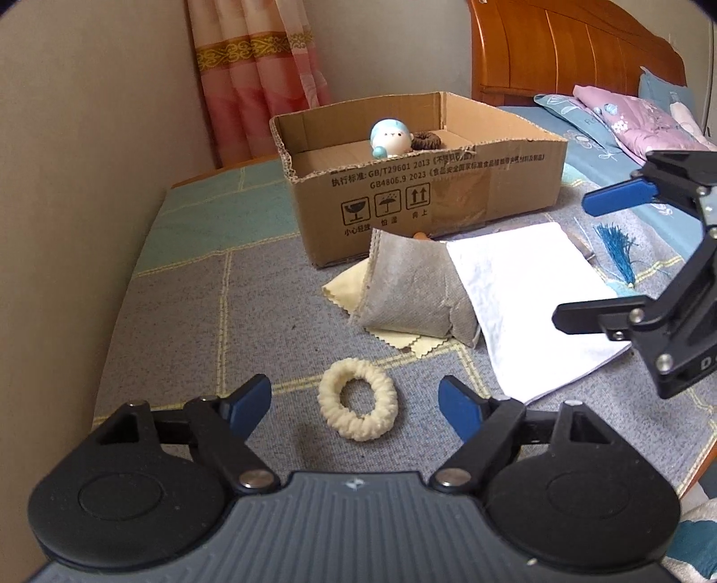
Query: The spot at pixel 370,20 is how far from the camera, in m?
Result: The spot at pixel 370,20 appears at a camera distance of 0.877 m.
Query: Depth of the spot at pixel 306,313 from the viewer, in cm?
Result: The spot at pixel 306,313 is at a depth of 22.4 cm.
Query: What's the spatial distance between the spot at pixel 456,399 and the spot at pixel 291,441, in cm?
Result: The distance of the spot at pixel 456,399 from the spot at pixel 291,441 is about 8.9 cm.
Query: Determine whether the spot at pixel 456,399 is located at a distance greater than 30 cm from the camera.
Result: no
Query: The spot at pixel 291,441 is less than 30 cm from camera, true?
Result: yes
